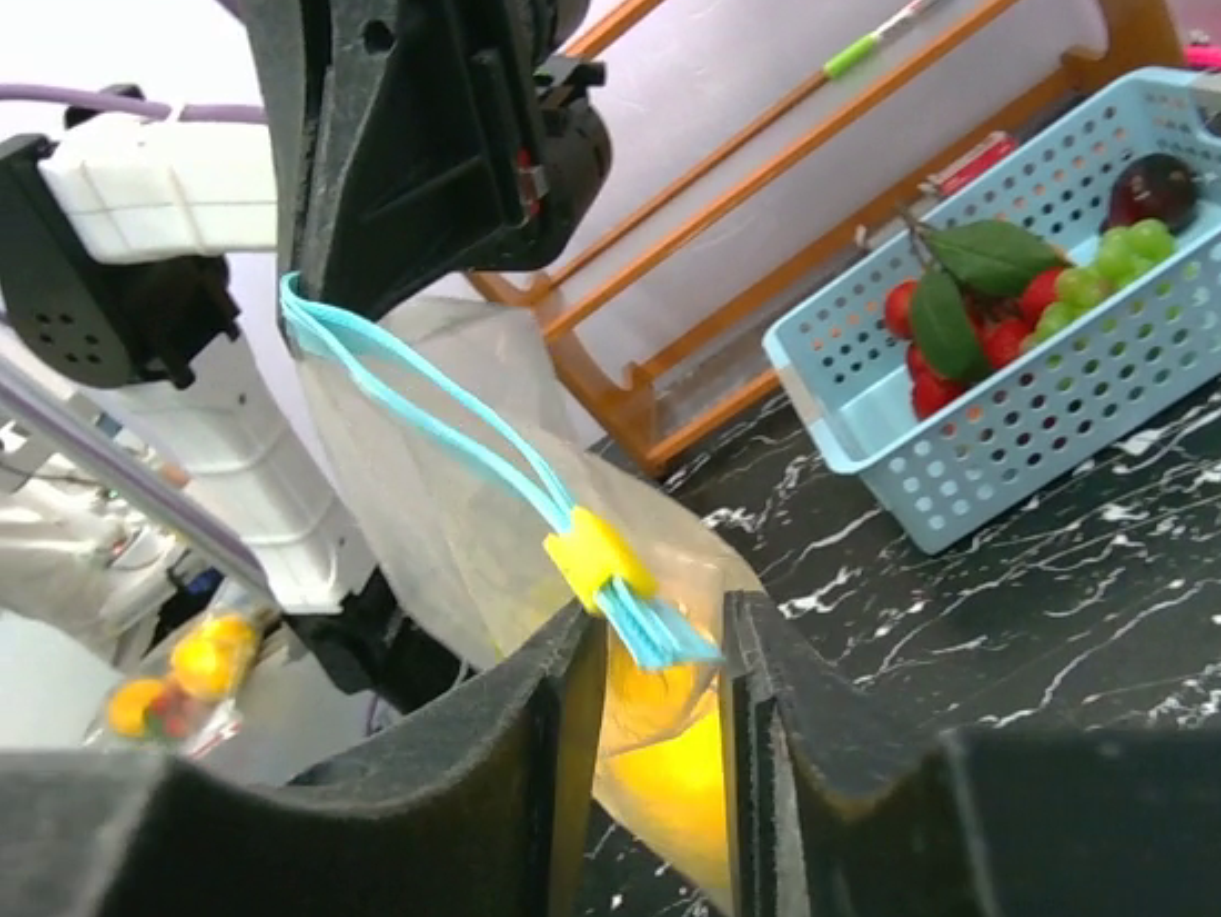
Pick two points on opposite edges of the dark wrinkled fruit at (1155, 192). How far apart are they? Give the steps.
Physical size ~ 5.0 cm
Edge pixels: (1112, 188), (1198, 196)
Size in pixels = sqrt((1198 - 1112)**2 + (196 - 188)**2) = 86 px
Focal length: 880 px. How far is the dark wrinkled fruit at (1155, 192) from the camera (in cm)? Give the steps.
Depth = focal length * physical size / size in pixels = 880 * 5.0 / 86 = 51.2 cm
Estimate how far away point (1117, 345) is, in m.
0.421
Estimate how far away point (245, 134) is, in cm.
36.7
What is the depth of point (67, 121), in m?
0.404
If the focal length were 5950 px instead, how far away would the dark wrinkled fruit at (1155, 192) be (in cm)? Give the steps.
Depth = focal length * physical size / size in pixels = 5950 * 5.0 / 86 = 345.9 cm
